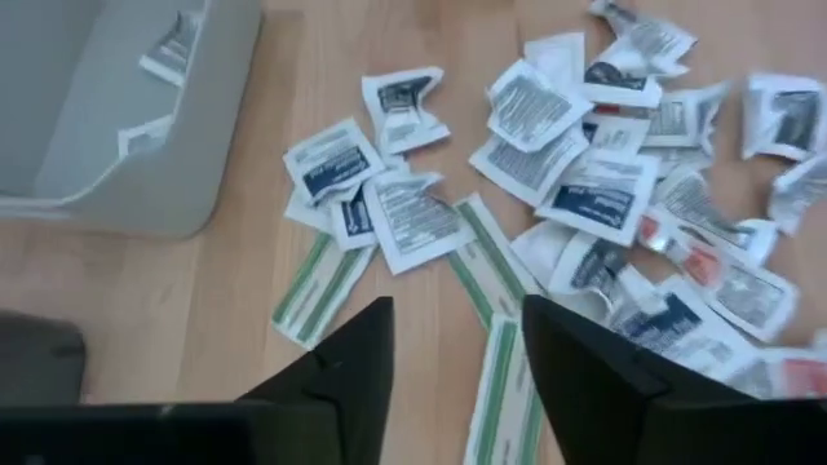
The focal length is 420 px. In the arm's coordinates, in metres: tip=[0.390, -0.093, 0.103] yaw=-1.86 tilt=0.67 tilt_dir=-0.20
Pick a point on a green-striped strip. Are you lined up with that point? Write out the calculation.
Green-striped strip: pixel (502, 375)
Where the gripper would land if it went straight down: (452, 340)
Offset right in the picture ~ 0.024 m
Offset up in the picture ~ -0.016 m
Picture right, in the arm's axes = (cos(yaw), sin(yaw)) = (cos(-1.86), sin(-1.86)) = (-0.285, -0.958)
Picture up, in the arm's axes = (-sin(yaw), cos(yaw)) = (0.958, -0.285)
Move = offset right * picture right + offset up * picture up = 0.024 * (-0.285, -0.958) + (-0.016) * (0.958, -0.285) = (-0.022, -0.018) m
Target = tip + move = (0.390, -0.093) + (-0.022, -0.018) = (0.368, -0.111) m
Length of the move = sqrt((-0.022)**2 + (-0.018)**2) = 0.028 m
Lined up (within 0.02 m)? 0.028 >= 0.02, so no
